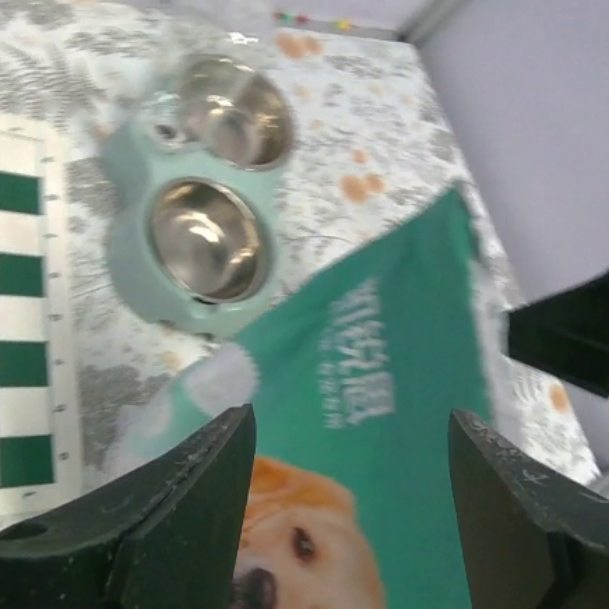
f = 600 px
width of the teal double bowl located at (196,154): 14.5 cm.
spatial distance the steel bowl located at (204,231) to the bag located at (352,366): 36.2 cm.
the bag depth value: 25.1 cm.
